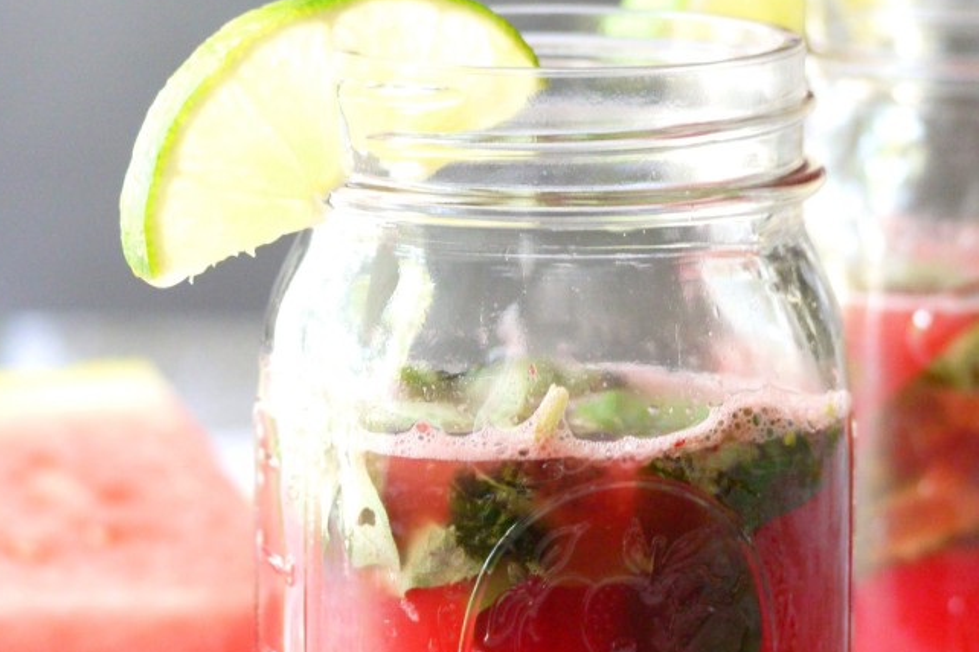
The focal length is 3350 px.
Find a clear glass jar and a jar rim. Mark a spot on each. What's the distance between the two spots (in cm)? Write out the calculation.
Clear glass jar: at (561, 540), depth ~ 42.9 cm
Jar rim: at (584, 111), depth ~ 43.9 cm
Offset in the image plane ~ 5.6 cm
Depth offset = 43.9 - 42.9 = 1.0 cm
Distance = sqrt(offset in the image plane**2 + depth offset**2) = sqrt(5.6**2 + 1.0**2) = 5.7 cm
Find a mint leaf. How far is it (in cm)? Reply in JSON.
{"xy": [680, 651], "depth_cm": 43.4}
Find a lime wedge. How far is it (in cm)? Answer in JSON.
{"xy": [288, 119], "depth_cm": 43.7}
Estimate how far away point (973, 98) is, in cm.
53.2
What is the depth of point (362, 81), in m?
0.433
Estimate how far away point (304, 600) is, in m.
0.449
